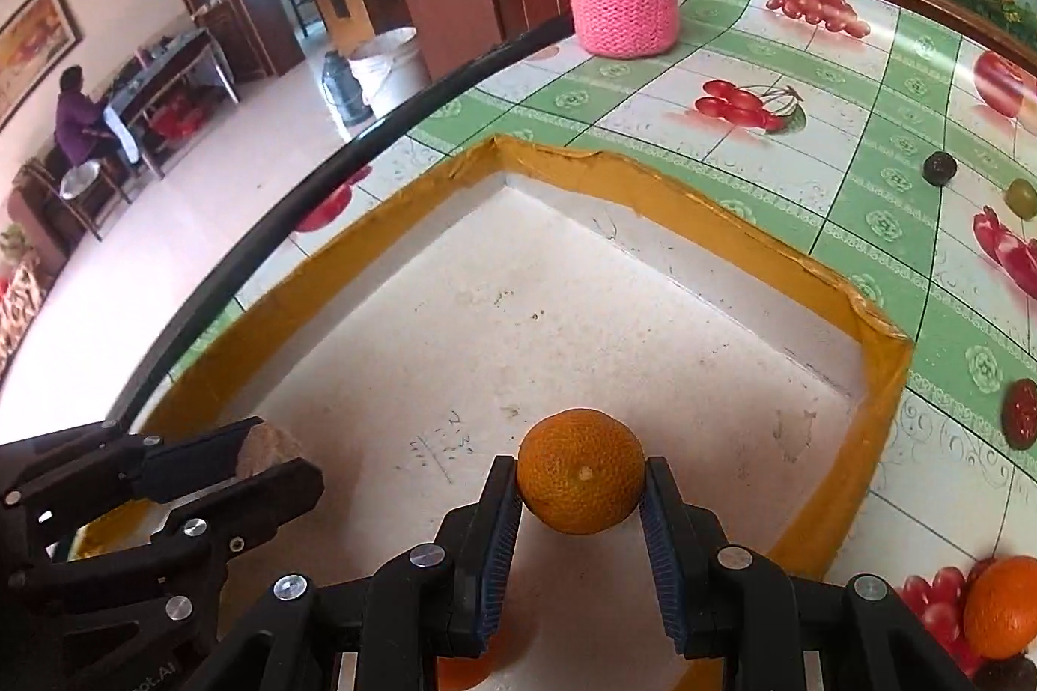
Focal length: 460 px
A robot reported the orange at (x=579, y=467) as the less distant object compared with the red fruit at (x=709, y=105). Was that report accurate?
yes

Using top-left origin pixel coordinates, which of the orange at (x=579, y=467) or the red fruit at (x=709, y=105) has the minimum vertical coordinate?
the red fruit

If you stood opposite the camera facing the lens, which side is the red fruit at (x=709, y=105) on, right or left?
left

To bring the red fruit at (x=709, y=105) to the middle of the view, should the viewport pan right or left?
right

